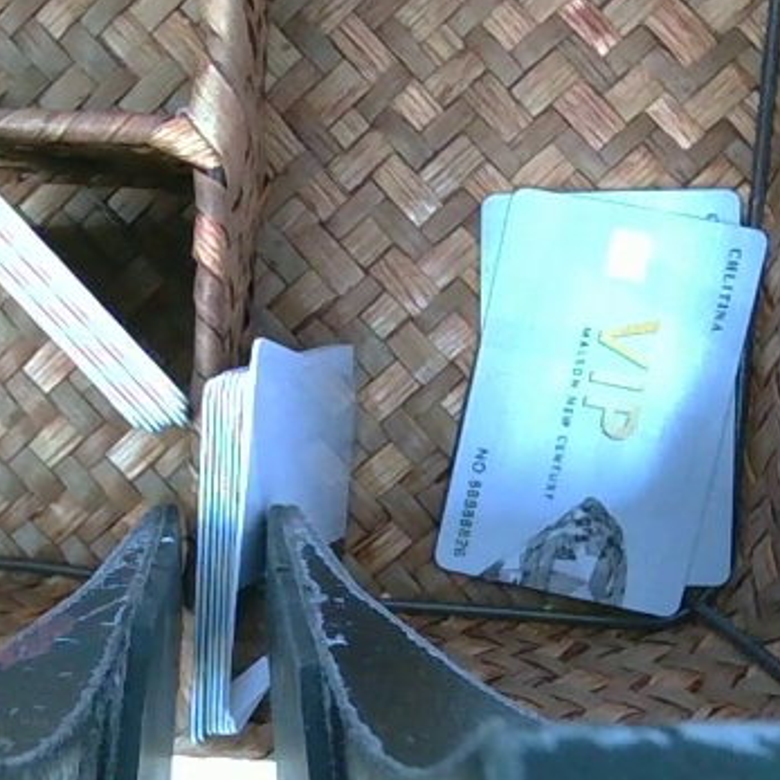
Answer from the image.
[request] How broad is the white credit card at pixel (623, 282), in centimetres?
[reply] 5.3
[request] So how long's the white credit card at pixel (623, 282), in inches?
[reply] 3.4
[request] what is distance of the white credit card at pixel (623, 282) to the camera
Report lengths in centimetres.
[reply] 20.7
